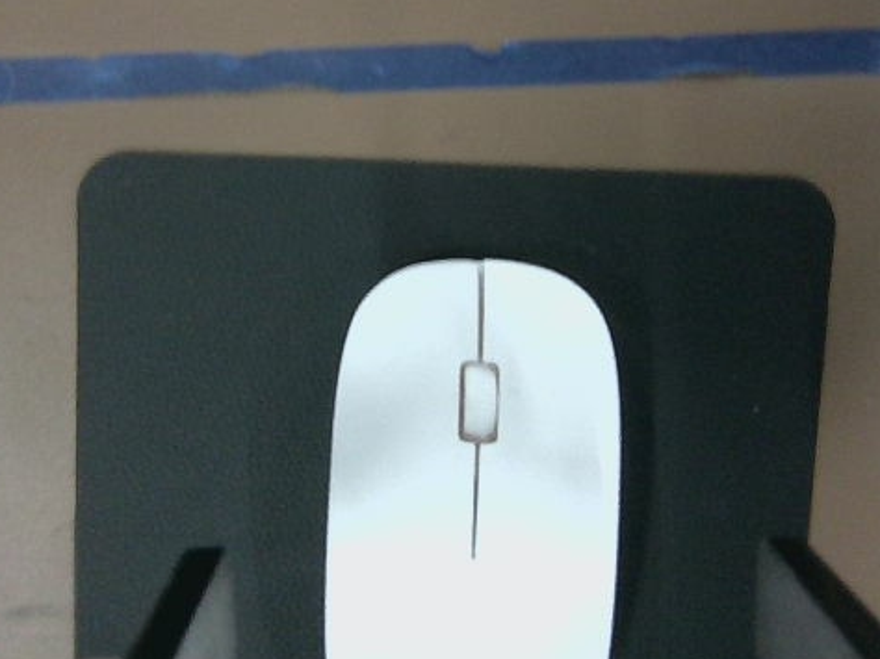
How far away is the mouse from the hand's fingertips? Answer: 1.3 cm
